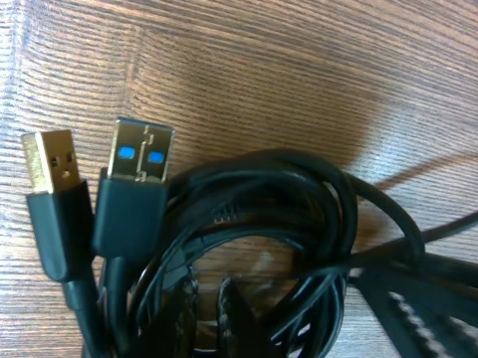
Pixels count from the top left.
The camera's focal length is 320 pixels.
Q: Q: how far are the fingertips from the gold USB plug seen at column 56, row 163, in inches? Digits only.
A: 2.2
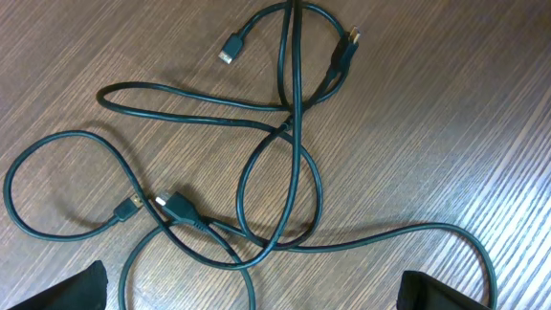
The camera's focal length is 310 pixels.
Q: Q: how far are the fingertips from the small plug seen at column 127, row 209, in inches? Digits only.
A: 8.9
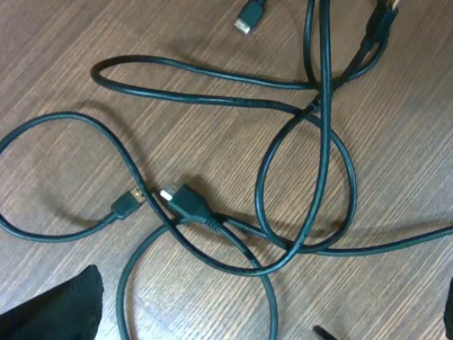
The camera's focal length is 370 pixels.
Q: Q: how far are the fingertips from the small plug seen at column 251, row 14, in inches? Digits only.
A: 10.1
